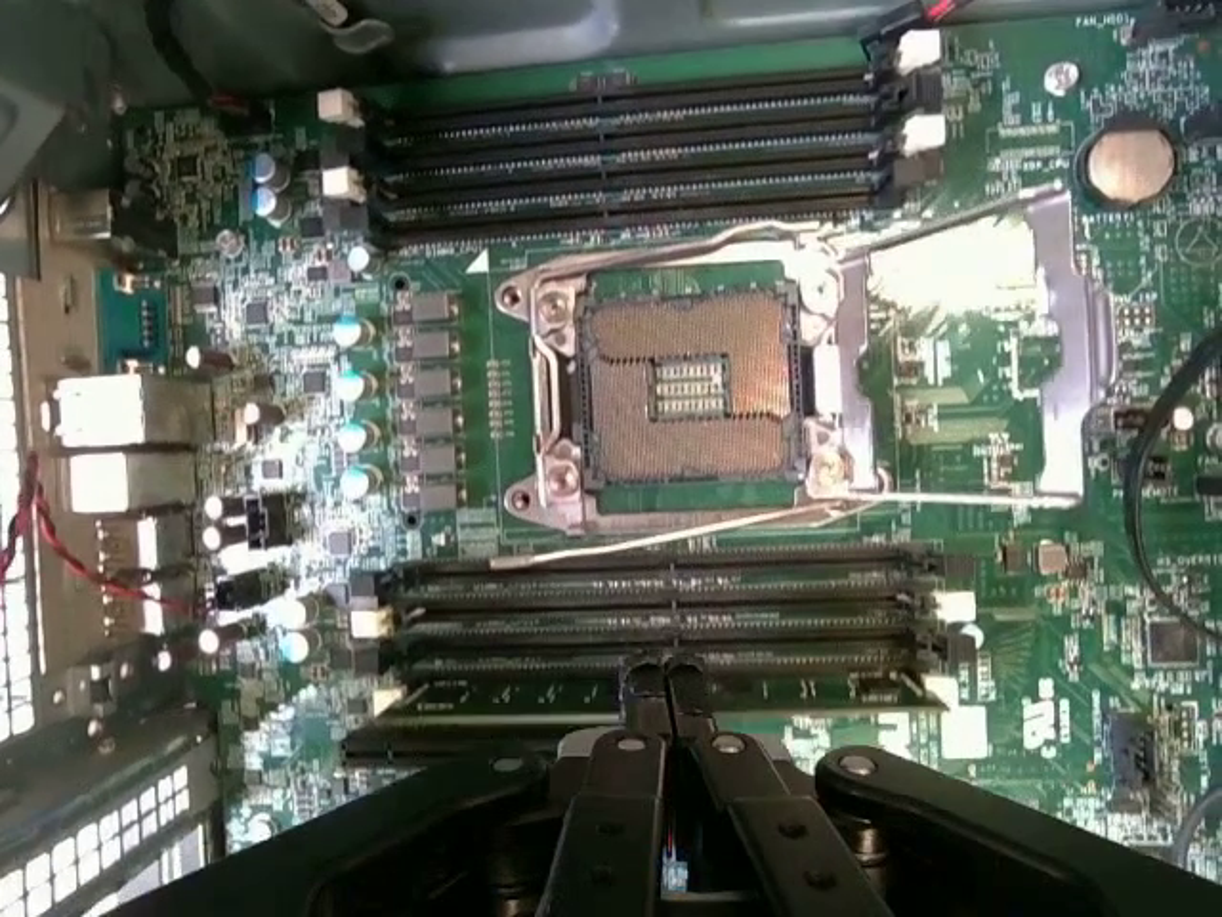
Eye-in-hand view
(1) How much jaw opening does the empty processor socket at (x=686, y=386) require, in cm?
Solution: Around 5.7 centimeters, I'd say.
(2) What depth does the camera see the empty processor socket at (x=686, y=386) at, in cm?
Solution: 20.1 centimeters or so.
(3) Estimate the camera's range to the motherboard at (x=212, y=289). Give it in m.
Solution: Maybe 0.215 meters.
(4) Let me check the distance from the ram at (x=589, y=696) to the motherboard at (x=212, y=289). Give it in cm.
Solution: The distance is about 15.7 centimeters.
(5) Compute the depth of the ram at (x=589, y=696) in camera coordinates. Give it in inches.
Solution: Maybe 7.8 inches.
